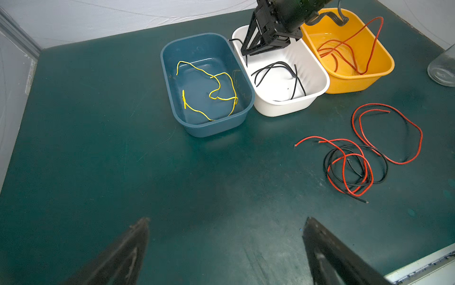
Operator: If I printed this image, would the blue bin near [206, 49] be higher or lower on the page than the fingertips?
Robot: Higher.
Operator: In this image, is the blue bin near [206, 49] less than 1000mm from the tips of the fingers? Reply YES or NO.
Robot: YES.
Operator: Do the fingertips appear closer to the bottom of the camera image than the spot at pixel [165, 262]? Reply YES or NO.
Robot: NO.
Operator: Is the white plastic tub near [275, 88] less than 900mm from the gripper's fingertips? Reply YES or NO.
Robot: YES.
